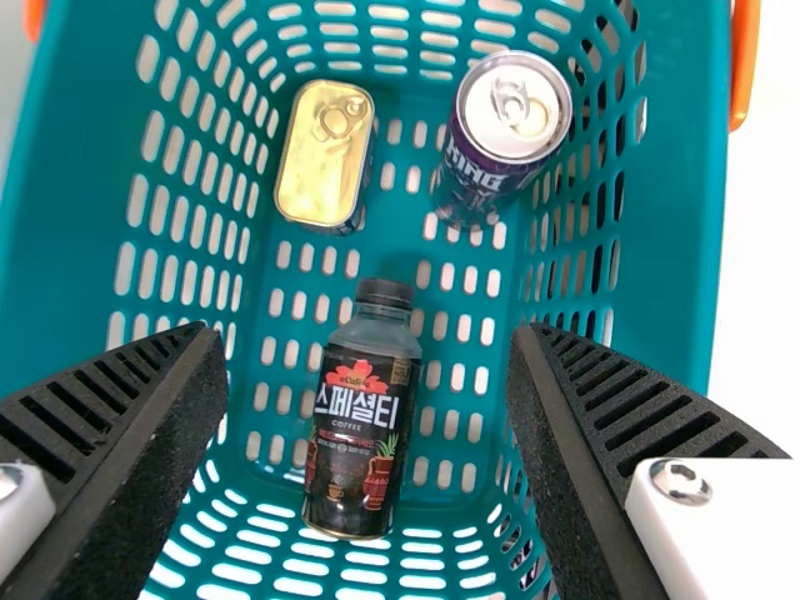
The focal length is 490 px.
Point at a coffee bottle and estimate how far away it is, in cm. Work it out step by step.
Position in the image: (361, 419)
Opposite edges: (341, 538), (385, 281)
Span in pixels = sqrt((385 - 341)**2 + (538 - 281)**2) = 261 px
Real span ~ 16.2 cm
Distance = focal length * real span / span in pixels = 490 * 16.2 / 261 = 30.4 cm
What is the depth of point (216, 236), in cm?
31.2
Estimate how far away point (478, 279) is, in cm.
37.6
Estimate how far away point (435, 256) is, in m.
0.378
